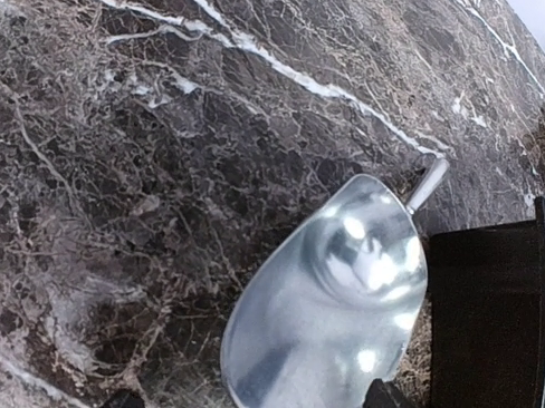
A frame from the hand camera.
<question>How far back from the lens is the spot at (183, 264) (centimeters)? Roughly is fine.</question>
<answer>14 centimeters</answer>
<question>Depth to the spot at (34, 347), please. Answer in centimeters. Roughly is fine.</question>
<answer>11 centimeters</answer>
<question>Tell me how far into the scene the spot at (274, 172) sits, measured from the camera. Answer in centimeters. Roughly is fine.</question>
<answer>17 centimeters</answer>
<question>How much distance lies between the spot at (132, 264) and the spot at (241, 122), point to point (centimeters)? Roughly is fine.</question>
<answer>8 centimeters</answer>
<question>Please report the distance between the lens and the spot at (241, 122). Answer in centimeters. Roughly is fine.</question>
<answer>17 centimeters</answer>
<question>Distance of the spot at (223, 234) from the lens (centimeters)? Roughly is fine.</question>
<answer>15 centimeters</answer>
